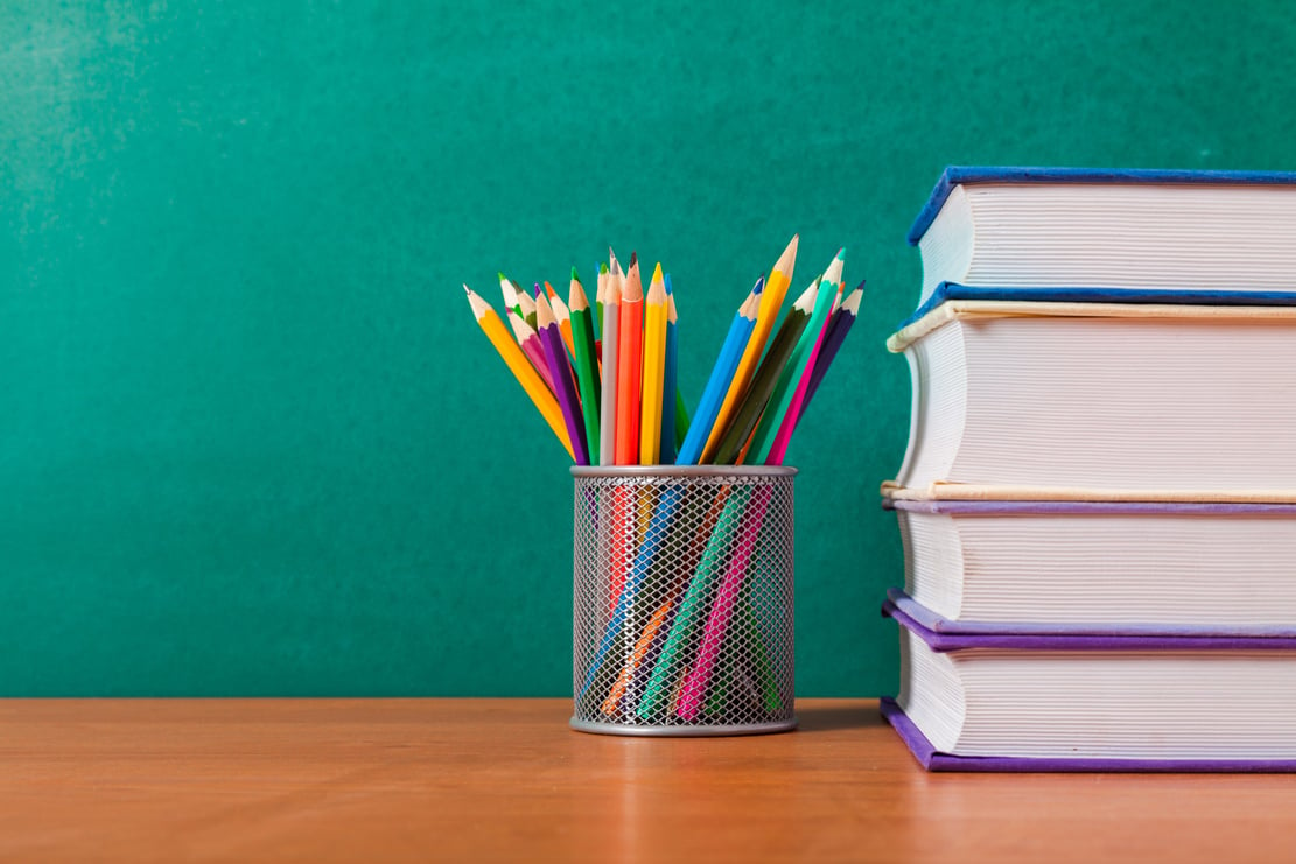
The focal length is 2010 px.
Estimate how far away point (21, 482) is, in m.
0.889
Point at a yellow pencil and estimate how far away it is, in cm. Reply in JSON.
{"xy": [754, 346], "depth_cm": 75.0}
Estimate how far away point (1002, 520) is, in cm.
68.7
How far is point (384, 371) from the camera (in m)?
0.891
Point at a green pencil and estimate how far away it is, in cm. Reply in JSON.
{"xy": [693, 603], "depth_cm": 75.0}
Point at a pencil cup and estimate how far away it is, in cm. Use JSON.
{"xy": [684, 599], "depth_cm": 75.3}
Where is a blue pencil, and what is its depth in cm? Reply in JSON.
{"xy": [635, 576], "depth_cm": 75.7}
